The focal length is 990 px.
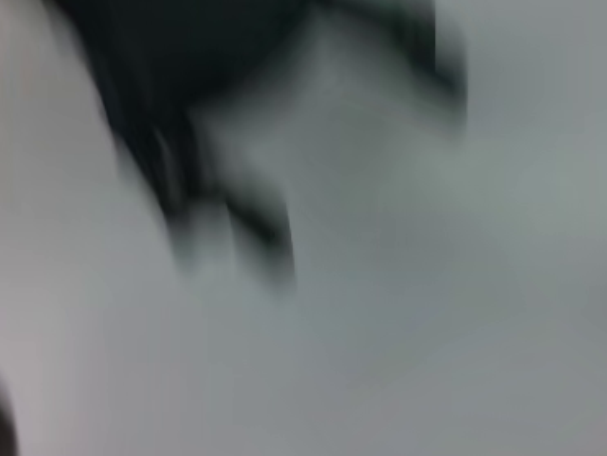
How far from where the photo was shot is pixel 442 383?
0.39 meters

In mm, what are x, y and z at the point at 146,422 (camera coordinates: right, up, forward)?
(-65, -80, 420)

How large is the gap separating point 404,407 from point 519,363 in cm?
4.8

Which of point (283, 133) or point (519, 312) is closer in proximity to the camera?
point (519, 312)

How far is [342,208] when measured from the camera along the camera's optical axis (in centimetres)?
44.9

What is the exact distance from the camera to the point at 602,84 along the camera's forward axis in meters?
0.44

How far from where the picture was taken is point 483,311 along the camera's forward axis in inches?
15.90

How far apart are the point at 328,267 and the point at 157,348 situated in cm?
8.2

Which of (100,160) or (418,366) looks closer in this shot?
(418,366)

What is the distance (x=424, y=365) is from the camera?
399 mm

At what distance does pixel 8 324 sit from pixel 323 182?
15.8cm

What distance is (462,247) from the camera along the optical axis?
42.1cm

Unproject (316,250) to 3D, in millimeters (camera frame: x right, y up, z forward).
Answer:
(6, -10, 441)

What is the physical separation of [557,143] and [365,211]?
0.09 meters

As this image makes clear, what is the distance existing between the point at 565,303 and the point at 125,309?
0.19 metres

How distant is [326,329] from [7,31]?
0.28 meters

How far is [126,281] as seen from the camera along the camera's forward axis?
18.15 inches

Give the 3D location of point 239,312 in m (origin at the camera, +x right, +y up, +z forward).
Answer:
(-0.028, -0.037, 0.436)

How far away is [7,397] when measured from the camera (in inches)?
17.58

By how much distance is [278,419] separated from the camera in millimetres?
404
